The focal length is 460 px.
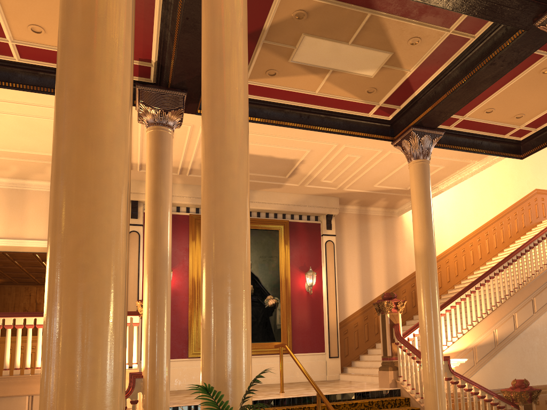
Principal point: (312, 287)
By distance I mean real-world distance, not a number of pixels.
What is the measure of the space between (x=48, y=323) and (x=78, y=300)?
167mm

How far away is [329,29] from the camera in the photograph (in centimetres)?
578

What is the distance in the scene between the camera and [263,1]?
17.3 feet

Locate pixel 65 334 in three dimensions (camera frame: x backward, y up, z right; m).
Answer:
(-2.04, -0.21, -1.07)

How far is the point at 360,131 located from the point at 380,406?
4720mm

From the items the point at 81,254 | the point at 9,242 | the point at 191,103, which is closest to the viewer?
the point at 81,254

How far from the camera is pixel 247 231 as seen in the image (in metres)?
3.31

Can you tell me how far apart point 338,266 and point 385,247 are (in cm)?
162

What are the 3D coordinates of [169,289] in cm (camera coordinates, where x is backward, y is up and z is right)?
(-618, -2, -187)

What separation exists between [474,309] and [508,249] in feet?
20.6

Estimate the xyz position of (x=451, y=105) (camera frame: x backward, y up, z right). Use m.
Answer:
(-7.13, 2.80, 2.13)

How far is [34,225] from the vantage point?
1029cm

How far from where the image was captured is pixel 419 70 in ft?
22.0

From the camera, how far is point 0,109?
7.44 metres

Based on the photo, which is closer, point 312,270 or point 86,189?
point 86,189

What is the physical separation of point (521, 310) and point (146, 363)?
7.75 m

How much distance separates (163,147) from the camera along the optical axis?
20.8 ft

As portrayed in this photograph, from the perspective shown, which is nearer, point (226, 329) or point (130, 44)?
point (130, 44)

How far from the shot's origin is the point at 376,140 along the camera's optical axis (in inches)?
360

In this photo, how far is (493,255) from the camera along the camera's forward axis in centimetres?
1475

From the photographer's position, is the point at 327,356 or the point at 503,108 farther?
the point at 327,356

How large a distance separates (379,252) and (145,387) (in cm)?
875

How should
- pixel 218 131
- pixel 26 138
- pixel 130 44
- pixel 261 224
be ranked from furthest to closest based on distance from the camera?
pixel 261 224, pixel 26 138, pixel 218 131, pixel 130 44
